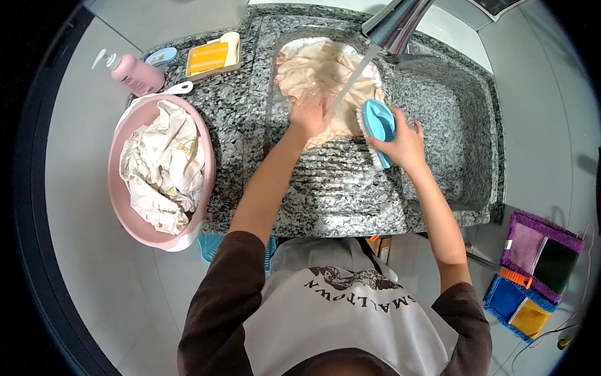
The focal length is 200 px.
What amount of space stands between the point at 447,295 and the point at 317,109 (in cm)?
44.1

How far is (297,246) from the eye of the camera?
474 millimetres

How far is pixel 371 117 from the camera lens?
1.117ft

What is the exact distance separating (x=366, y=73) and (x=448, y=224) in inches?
15.91

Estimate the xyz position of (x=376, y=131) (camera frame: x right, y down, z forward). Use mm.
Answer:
(144, -110, 346)

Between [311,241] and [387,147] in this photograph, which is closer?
[387,147]

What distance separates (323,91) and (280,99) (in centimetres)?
10.6

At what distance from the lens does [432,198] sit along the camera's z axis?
0.899 ft

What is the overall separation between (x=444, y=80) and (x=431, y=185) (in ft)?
1.755

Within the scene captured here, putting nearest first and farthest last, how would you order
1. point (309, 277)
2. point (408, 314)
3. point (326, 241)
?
point (408, 314), point (309, 277), point (326, 241)

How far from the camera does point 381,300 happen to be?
213 millimetres

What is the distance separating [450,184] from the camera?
58.1cm

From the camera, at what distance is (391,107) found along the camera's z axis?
313 mm

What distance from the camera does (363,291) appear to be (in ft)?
0.740

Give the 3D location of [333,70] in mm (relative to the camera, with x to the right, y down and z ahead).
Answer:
(79, -297, 426)

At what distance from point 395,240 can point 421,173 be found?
1.033 meters

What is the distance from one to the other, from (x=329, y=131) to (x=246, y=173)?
209mm

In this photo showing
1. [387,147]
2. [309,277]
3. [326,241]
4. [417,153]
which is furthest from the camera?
[326,241]

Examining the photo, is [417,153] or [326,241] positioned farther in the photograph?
[326,241]

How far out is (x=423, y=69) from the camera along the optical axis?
46.5cm

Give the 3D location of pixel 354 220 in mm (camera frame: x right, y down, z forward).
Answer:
(111, 67, 390)

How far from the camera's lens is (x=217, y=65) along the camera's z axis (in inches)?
12.65

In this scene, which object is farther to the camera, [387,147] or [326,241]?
[326,241]
